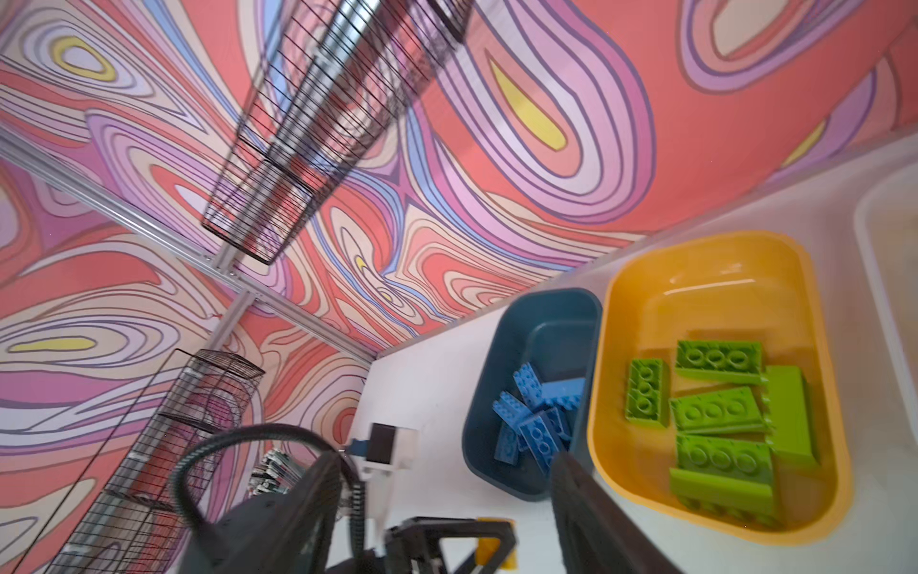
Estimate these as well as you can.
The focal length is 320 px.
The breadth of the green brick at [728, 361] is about 1.5 inches.
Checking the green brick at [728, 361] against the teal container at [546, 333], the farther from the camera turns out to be the teal container.
